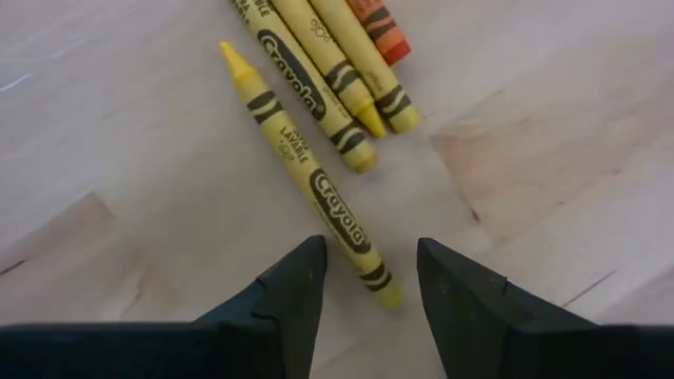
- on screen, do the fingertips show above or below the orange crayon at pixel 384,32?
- The fingertips appear below the orange crayon at pixel 384,32 in the photo.
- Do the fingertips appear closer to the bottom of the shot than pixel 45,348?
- No.
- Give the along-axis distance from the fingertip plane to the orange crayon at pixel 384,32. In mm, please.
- Around 7 mm to go.
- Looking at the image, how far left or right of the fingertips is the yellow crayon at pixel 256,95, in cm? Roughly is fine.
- 3 cm left, more or less.
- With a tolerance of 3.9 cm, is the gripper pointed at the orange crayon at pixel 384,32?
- no
